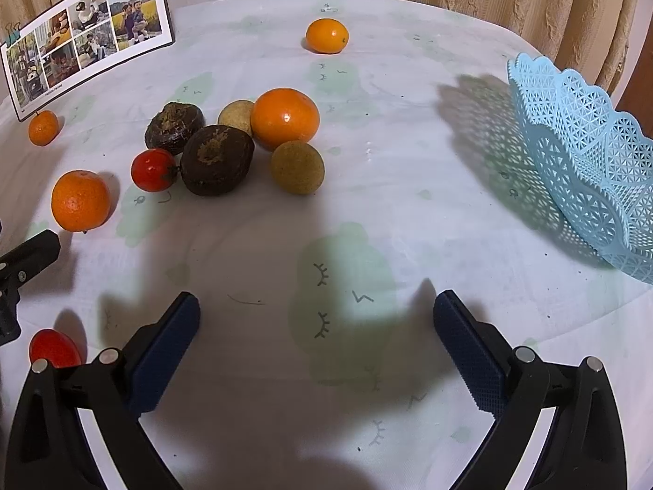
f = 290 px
**Question:** open gripper how much for the round brown-green fruit at (297, 166)? Round it.
**Answer:** 3 centimetres

**Question:** What is the direct line distance between the small brownish-yellow fruit at (235, 116) and the dark fruit at (217, 158)?
[A] 9 centimetres
[B] 3 centimetres
[C] 6 centimetres
**Answer:** [B] 3 centimetres

**Question:** For the log: distance between the round brown-green fruit at (297, 166) and the photo collage board at (115, 18)?
[A] 18 centimetres
[B] 37 centimetres
**Answer:** [B] 37 centimetres

